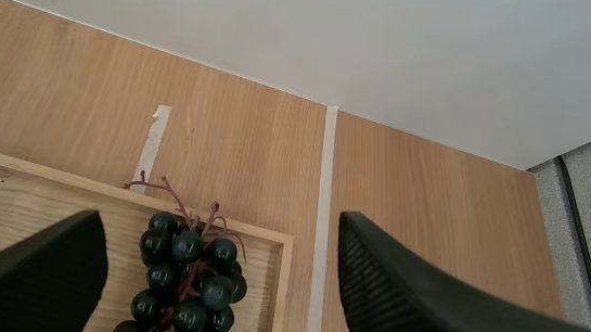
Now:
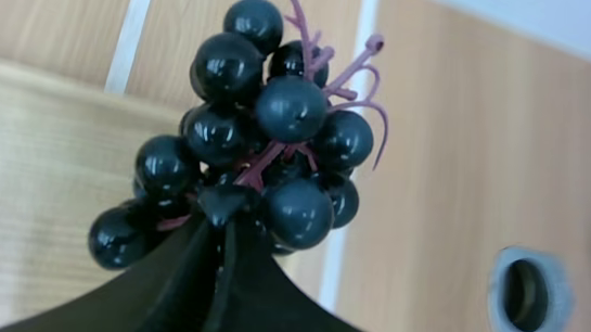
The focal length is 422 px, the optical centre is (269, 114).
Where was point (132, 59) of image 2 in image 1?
[151, 169]
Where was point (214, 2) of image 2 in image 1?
[212, 128]
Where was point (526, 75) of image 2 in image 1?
[464, 180]
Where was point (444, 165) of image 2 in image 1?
hidden
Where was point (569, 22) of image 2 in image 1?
[487, 136]
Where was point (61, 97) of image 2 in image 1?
[97, 196]
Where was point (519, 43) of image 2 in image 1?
[455, 155]
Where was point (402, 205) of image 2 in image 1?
hidden
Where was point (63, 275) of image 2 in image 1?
out of view
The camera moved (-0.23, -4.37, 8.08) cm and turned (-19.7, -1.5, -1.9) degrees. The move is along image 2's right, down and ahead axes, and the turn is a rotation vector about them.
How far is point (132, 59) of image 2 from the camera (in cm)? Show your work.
Same point in image 1: (151, 169)
Lens distortion: small
Corrected for the turn = (151, 169) rotated by (19.7, 1.5, 1.9) degrees = (162, 18)
Parallax in y = 18 − 59 = -41 px
Pixels from centre = 18 − 114 = -96 px
Depth = (focal length × move down − pixels from centre × move ahead) / parallax = (422 × (-4.37) − (-96) × 8.08) / (-41) = (-1844.14 − (-775.68)) / (-41) = -1068.46 / (-41) = 26.1 cm
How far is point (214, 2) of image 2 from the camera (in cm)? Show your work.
Same point in image 1: (212, 128)
Lens distortion: small
Corrected for the turn = (212, 128) rotated by (19.7, 1.5, 1.9) degrees = (223, -23)
Parallax in y = -23 − 2 = -25 px
Pixels from centre = -23 − 114 = -137 px
Depth = (focal length × move down − pixels from centre × move ahead) / parallax = (422 × (-4.37) − (-137) × 8.08) / (-25) = (-1844.14 − (-1106.96)) / (-25) = -737.18 / (-25) = 29.5 cm
